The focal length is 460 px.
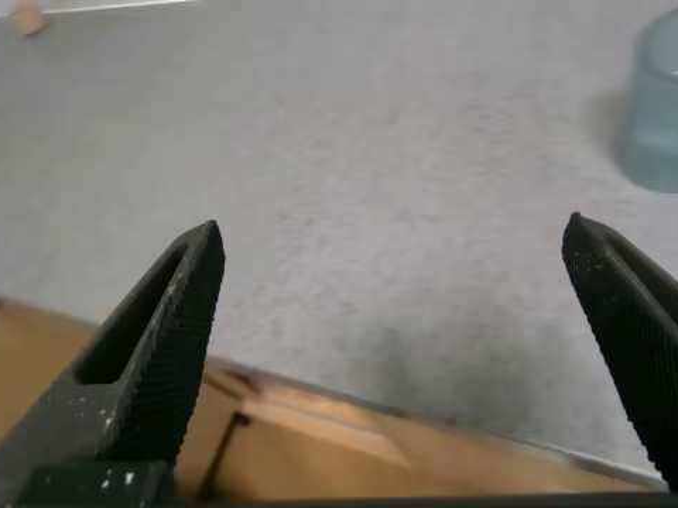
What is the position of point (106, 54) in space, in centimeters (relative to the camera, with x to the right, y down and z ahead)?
(-38.4, -33.1, 76.3)

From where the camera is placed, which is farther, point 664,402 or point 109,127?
point 109,127

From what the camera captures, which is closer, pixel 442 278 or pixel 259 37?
pixel 442 278

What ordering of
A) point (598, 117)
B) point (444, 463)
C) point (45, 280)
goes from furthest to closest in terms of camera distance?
point (45, 280) → point (598, 117) → point (444, 463)

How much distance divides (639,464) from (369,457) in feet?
0.54

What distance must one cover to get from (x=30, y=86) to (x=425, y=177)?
2.387 ft

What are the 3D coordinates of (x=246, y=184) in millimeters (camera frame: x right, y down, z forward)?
(-98, -74, 490)

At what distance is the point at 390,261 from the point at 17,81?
2.600 ft

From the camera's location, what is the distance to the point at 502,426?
0.956 ft

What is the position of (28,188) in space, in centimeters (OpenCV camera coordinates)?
(-40.3, -8.6, 60.5)

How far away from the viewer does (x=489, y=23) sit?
523 millimetres

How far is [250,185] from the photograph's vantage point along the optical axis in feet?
1.60

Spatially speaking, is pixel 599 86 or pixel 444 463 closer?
pixel 444 463

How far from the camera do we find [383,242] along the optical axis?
39.9cm

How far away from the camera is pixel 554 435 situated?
28.0 centimetres

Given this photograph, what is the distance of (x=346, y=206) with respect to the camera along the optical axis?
432mm

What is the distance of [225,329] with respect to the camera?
395 millimetres

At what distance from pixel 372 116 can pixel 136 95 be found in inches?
14.77

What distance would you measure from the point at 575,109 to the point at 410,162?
16.1 cm

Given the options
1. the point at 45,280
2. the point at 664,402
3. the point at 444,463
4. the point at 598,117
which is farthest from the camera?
the point at 45,280

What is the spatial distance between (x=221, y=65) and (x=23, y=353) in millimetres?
430

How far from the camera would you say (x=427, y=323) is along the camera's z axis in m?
0.34

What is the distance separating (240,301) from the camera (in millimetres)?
407
